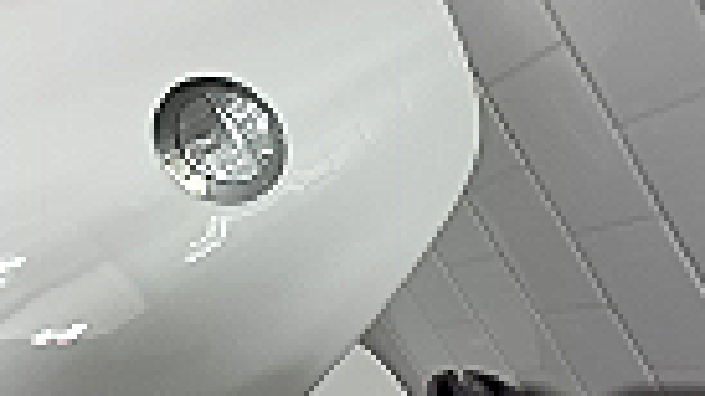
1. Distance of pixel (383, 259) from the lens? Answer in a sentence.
Relative to the camera, pixel (383, 259) sits at a depth of 23.3 centimeters.
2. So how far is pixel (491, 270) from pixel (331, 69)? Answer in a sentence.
The actual distance between pixel (491, 270) and pixel (331, 69) is close to 31.0 centimeters.
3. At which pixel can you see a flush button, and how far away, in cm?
(218, 136), 20.3 centimeters
